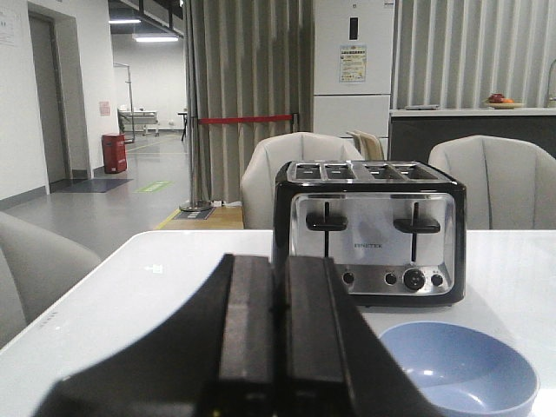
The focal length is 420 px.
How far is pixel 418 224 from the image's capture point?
557 millimetres

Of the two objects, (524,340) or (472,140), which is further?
(472,140)

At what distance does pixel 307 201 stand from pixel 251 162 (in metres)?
0.982

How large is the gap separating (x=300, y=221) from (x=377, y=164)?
0.767 feet

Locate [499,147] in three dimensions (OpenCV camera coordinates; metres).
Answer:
(0.726, -0.138, 1.416)

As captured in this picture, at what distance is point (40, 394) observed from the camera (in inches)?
16.50

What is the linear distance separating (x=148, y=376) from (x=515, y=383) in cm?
40.9

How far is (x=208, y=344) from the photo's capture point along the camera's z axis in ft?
0.247

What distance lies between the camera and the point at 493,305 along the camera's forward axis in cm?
60.2

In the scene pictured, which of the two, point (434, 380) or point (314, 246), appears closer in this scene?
point (434, 380)

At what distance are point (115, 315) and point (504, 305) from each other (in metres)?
0.536

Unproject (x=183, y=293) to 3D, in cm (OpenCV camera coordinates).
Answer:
(-14.3, 15.7, 64.4)

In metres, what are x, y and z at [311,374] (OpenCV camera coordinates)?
(0.005, 0.031, 0.070)

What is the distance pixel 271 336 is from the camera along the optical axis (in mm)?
81

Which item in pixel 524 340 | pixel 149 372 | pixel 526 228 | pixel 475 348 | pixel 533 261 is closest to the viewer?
pixel 149 372

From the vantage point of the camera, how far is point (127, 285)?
672mm

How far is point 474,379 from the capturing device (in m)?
0.415

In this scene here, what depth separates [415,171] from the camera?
2.266 ft

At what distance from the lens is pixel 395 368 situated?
0.073 m

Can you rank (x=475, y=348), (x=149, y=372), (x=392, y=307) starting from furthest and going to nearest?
(x=392, y=307)
(x=475, y=348)
(x=149, y=372)

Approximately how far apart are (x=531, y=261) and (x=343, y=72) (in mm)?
2803

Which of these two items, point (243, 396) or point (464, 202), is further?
point (464, 202)

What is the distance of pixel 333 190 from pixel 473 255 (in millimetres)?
382
